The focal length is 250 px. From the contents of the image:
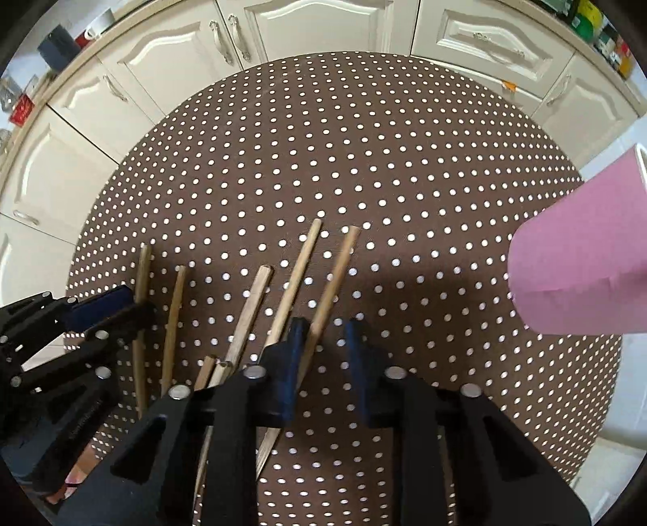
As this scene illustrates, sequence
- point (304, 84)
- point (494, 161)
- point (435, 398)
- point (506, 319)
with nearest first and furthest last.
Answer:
1. point (435, 398)
2. point (506, 319)
3. point (494, 161)
4. point (304, 84)

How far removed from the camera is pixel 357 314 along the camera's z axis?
0.390ft

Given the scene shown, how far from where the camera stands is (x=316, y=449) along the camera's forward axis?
104 millimetres

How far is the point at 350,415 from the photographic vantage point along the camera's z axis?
4.24 inches

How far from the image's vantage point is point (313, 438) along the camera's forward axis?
10.6 centimetres

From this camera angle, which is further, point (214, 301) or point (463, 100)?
point (463, 100)

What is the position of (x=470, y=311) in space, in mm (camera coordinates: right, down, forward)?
(79, 25, 115)

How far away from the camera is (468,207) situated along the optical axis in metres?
0.127

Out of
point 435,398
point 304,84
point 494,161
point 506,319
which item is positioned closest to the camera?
point 435,398

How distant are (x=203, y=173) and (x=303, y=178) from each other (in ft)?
0.228

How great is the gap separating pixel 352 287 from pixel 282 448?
96mm

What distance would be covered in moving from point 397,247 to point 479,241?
0.168 ft

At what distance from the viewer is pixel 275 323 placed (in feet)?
0.391

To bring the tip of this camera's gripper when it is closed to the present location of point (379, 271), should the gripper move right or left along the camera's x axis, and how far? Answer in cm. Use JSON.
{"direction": "right", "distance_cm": 2.8}

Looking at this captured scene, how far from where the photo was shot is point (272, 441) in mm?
105

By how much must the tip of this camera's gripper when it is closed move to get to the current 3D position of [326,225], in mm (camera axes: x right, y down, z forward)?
(1, -56, 1)

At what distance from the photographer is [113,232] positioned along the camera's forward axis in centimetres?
14.4

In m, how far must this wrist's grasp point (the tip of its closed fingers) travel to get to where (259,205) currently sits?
0.079

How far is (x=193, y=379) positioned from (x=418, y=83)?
263mm

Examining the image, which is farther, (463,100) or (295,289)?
(463,100)

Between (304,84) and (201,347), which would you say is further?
(304,84)

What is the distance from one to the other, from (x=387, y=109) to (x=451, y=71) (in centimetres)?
10.5

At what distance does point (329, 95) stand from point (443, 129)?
0.086m

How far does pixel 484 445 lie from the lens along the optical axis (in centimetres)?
4.2

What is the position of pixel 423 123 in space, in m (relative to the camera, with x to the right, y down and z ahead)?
(0.070, -0.097, 0.143)

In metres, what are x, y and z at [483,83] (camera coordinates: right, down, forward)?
(0.399, -0.448, 0.398)

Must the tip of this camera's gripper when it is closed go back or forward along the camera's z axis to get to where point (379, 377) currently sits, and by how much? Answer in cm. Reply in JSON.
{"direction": "back", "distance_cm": 5.0}
